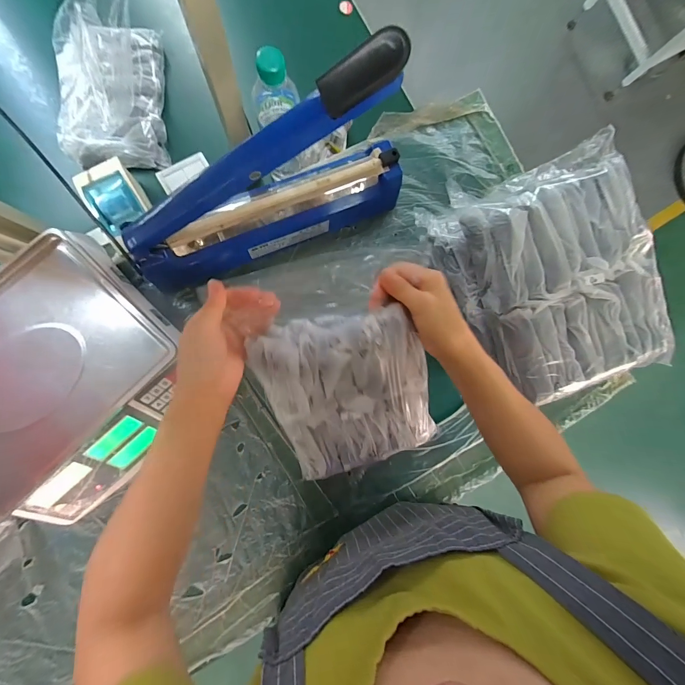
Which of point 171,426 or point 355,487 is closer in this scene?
point 171,426

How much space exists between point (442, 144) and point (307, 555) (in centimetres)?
71.9

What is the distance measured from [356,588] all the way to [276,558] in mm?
305

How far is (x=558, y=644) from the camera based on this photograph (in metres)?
0.183

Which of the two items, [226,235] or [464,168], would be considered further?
[464,168]

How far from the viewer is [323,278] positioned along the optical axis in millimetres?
330

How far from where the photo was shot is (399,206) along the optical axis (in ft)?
1.785

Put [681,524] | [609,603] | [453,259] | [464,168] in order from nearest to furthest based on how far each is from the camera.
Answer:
[609,603] → [453,259] → [464,168] → [681,524]

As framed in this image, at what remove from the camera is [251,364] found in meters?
0.345

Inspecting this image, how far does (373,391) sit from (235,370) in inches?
6.74

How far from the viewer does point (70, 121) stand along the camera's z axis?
0.504 metres

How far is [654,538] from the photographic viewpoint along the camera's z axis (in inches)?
9.71

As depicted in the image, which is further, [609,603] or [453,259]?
[453,259]

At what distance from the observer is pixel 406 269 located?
330mm

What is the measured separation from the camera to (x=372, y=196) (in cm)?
48.9

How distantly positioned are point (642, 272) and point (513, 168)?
12.07 inches

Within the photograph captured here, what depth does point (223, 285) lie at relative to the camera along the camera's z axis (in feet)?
1.070

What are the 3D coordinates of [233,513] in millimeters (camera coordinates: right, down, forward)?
(-169, 263, 490)

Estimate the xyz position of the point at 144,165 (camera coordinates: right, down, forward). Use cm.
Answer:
(-33.7, -30.1, 54.0)

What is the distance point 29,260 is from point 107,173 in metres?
0.207

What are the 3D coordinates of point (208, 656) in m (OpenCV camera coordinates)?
(-0.200, 0.469, 0.474)

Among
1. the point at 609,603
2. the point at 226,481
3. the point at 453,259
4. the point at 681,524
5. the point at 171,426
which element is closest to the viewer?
the point at 609,603

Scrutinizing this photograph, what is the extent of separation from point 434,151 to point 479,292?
0.918 ft
